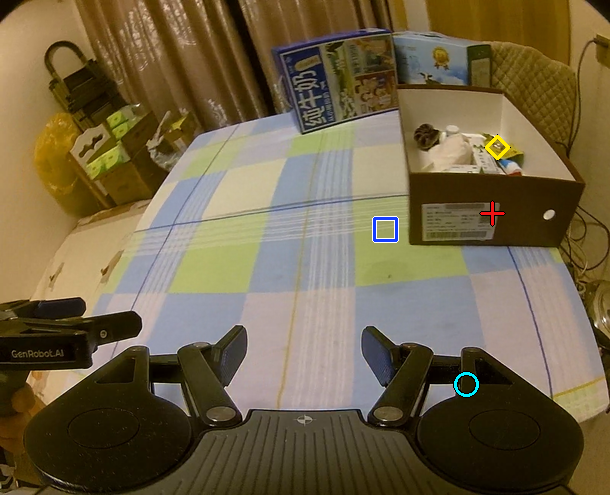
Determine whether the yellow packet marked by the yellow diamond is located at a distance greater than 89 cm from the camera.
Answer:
No
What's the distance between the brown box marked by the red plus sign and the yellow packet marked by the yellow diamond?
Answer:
25 cm
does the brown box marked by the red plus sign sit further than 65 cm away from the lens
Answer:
No
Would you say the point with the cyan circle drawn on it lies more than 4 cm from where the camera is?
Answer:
Yes
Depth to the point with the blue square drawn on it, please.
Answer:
41 cm
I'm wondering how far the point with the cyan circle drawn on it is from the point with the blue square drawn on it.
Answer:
36 cm
